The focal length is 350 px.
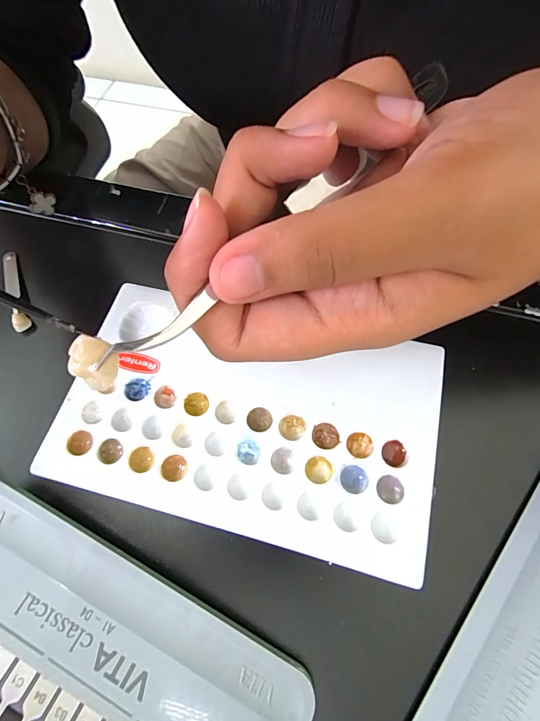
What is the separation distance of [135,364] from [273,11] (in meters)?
0.170

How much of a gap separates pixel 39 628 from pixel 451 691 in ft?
0.432

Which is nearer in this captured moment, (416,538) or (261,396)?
(416,538)

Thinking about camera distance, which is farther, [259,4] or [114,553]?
[259,4]

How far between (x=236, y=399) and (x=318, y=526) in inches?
2.27

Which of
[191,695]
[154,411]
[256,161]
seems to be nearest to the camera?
[256,161]

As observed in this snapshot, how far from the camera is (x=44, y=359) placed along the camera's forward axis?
0.246 meters

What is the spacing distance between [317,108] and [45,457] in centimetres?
15.2

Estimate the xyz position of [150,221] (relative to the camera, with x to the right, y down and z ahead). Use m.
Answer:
(-0.068, -0.079, 0.201)

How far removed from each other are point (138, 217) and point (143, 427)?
12.5 cm

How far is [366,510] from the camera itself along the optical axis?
0.130 m

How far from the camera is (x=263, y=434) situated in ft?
0.471

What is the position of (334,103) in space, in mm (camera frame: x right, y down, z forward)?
(15, -61, 84)

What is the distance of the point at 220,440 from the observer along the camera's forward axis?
0.143 metres

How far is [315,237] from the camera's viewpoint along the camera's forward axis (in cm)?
7.4

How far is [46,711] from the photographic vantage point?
4.33 inches

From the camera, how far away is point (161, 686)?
0.112 metres

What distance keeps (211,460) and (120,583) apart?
50mm

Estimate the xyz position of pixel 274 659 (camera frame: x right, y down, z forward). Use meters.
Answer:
(0.001, 0.099, 0.118)

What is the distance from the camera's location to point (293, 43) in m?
0.165

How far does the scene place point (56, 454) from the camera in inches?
5.60

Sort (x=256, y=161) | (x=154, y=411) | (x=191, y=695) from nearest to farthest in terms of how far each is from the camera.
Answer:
(x=256, y=161), (x=191, y=695), (x=154, y=411)

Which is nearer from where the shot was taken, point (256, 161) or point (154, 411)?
point (256, 161)
